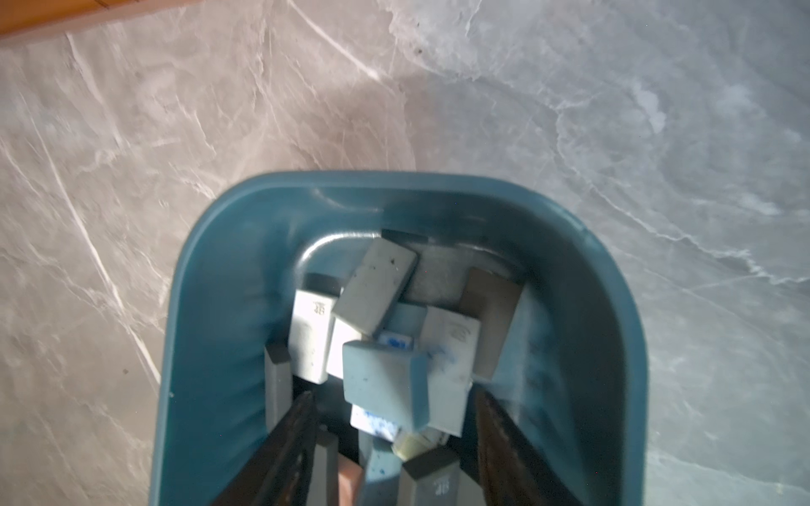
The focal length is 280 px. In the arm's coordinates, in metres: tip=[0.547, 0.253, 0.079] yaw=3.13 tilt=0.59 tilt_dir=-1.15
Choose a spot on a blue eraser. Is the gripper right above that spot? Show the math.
Blue eraser: pixel (384, 371)
Going straight down, the gripper lands at: (410, 387)
Gap right in the image ≈ -0.012 m
Gap up in the image ≈ 0.003 m
Image right, in the arm's axes = (cos(yaw), sin(yaw)) = (cos(3.13), sin(3.13)) = (-1.000, 0.012)
Image up, in the arm's axes = (-sin(yaw), cos(yaw)) = (-0.012, -1.000)
Move = gap right × image right + gap up × image up = -0.012 × (-1.000, 0.012) + 0.003 × (-0.012, -1.000) = (0.012, -0.003) m
Goal = tip + move = (0.547, 0.253) + (0.012, -0.003) = (0.559, 0.250) m
Length of the move = √(0.012² + (-0.003)²) = 0.012 m
Lined up (within 0.02 m)? 0.012 < 0.02, so yes
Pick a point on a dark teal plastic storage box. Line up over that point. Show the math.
Dark teal plastic storage box: pixel (288, 225)
Going straight down, the gripper lands at: (410, 387)
Gap right in the image ≈ -0.065 m
Gap up in the image ≈ 0.062 m
Image right, in the arm's axes = (cos(yaw), sin(yaw)) = (cos(3.13), sin(3.13)) = (-1.000, 0.012)
Image up, in the arm's axes = (-sin(yaw), cos(yaw)) = (-0.012, -1.000)
Move = gap right × image right + gap up × image up = -0.065 × (-1.000, 0.012) + 0.062 × (-0.012, -1.000) = (0.064, -0.063) m
Goal = tip + move = (0.547, 0.253) + (0.064, -0.063) = (0.611, 0.190) m
Length of the move = √(0.064² + (-0.063)²) = 0.090 m
Lined up before the move (within 0.02 m)? 0.090 ≥ 0.02, so no
